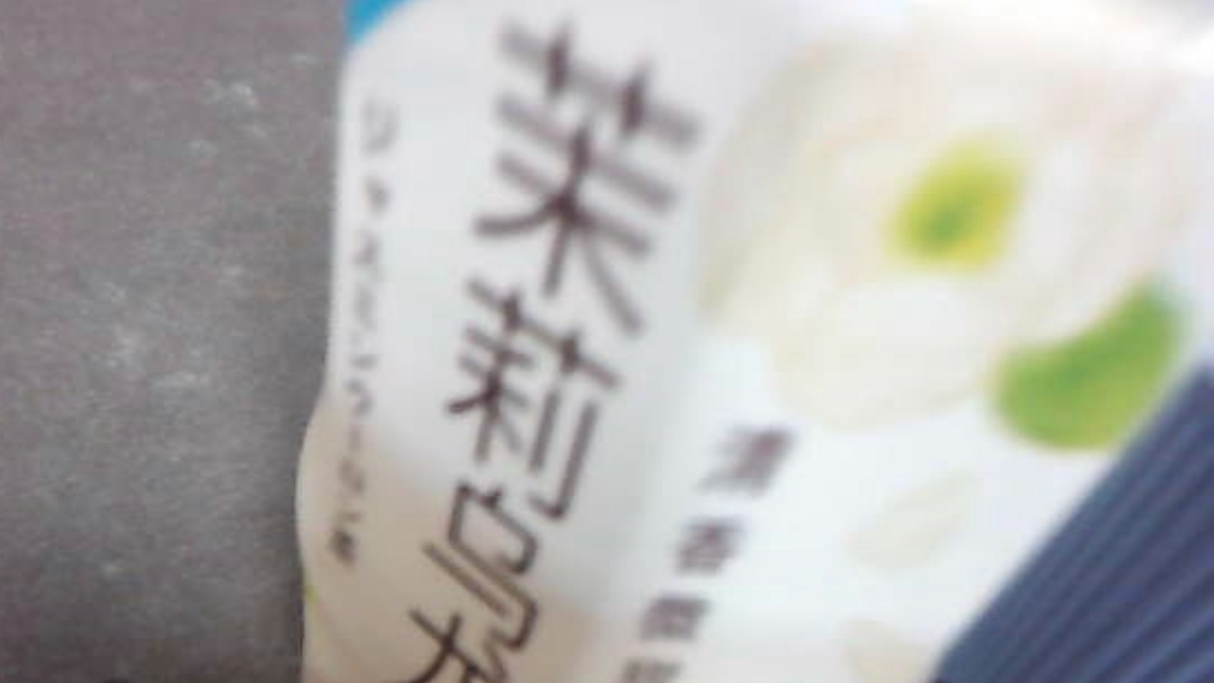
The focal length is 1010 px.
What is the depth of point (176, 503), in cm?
21.8
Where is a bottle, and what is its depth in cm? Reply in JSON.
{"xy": [681, 486], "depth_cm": 5.7}
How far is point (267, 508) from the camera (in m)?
0.222
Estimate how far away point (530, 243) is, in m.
0.052
